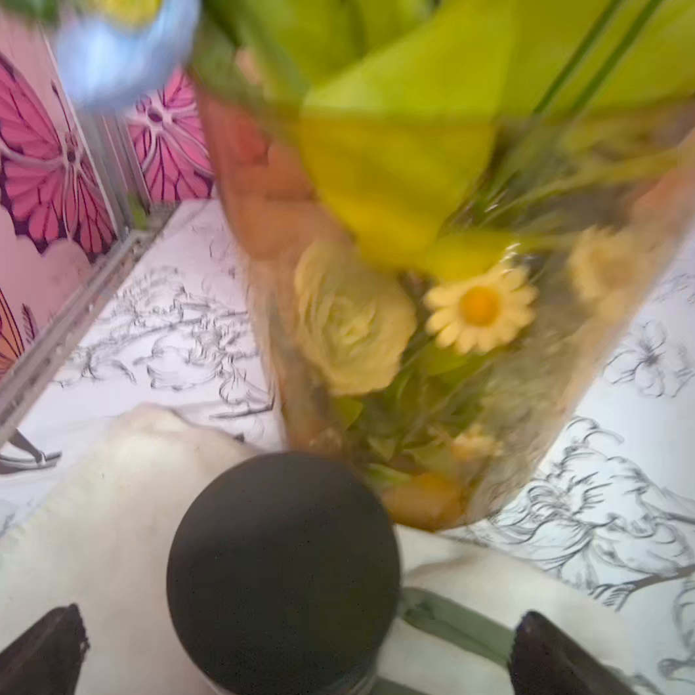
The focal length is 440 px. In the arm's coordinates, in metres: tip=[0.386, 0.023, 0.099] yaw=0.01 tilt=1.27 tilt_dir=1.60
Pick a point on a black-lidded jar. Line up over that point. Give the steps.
Black-lidded jar: at (283, 579)
Going straight down, the gripper lands at: (307, 672)
Gap right in the picture: about -0.006 m
Gap up in the picture: about 0.021 m
Picture right, in the arm's axes = (cos(yaw), sin(yaw)) = (cos(0.01), sin(0.01)) = (1.000, 0.010)
Picture up, in the arm's axes = (-sin(yaw), cos(yaw)) = (-0.010, 1.000)
Move = gap right * picture right + gap up * picture up = -0.006 * (1.000, 0.010) + 0.021 * (-0.010, 1.000) = (-0.006, 0.021) m
New position = tip + move = (0.386, 0.023) + (-0.006, 0.021) = (0.380, 0.044) m
Distance to move = sqrt((-0.006)^2 + 0.021^2) = 0.022 m
Already lined up (within 0.02 m)? 0.022 >= 0.02, so no
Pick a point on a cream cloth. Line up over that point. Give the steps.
Cream cloth: at (98, 546)
Going straight down, the gripper lands at: (307, 672)
Gap right in the picture: about -0.100 m
Gap up in the picture: about 0.067 m
Picture right, in the arm's axes = (cos(yaw), sin(yaw)) = (cos(0.01), sin(0.01)) = (1.000, 0.010)
Picture up, in the arm's axes = (-sin(yaw), cos(yaw)) = (-0.010, 1.000)
Move = gap right * picture right + gap up * picture up = -0.100 * (1.000, 0.010) + 0.067 * (-0.010, 1.000) = (-0.101, 0.066) m
New position = tip + move = (0.386, 0.023) + (-0.101, 0.066) = (0.285, 0.089) m
Distance to move = sqrt((-0.101)^2 + 0.066^2) = 0.121 m
Already lined up (within 0.02 m)? 0.121 >= 0.02, so no
